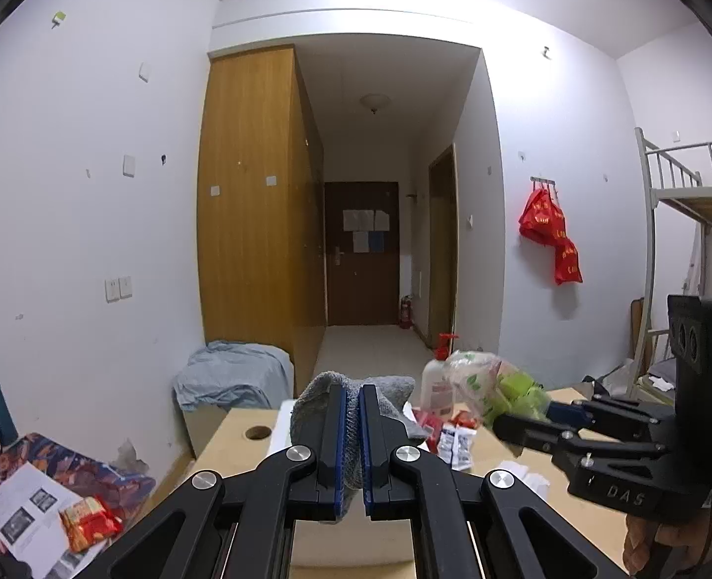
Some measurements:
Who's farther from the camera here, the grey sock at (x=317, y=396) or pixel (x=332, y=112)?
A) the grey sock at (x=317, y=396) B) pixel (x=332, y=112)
B
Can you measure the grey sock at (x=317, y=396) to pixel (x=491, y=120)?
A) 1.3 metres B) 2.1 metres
B
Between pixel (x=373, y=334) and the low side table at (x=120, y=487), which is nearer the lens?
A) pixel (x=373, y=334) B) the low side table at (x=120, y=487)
B
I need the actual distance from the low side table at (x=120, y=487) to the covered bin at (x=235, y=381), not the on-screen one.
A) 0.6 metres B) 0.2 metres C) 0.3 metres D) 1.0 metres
D
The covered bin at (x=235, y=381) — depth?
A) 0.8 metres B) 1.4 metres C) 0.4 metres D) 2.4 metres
B
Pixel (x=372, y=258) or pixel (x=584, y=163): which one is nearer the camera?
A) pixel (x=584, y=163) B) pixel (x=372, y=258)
A
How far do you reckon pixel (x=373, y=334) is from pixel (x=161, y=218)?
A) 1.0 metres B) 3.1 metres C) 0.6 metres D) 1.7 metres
B
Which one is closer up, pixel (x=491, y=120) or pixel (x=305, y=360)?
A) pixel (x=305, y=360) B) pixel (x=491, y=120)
B
